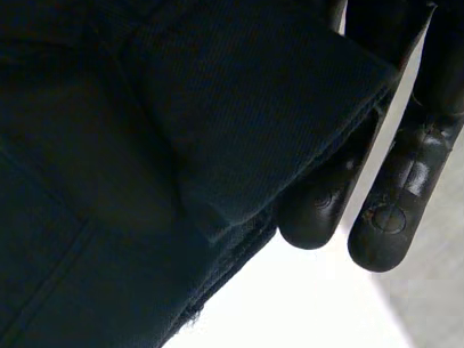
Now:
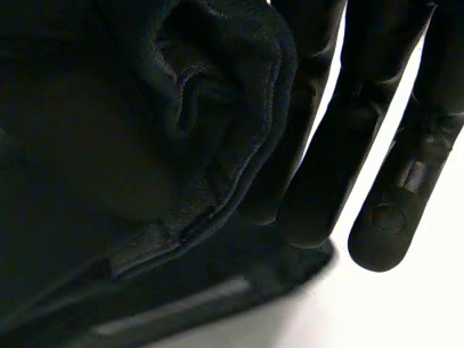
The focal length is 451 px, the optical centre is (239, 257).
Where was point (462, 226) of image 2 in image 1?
out of view
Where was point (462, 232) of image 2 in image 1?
out of view
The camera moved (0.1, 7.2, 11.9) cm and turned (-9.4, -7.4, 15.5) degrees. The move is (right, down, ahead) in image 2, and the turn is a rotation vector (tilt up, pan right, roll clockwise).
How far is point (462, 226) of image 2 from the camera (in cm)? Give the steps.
Match in image 1: out of view, so can't triangulate
Depth ≈ 41.6 cm
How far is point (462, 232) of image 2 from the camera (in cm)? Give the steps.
Match in image 1: out of view, so can't triangulate
Depth ≈ 41.3 cm
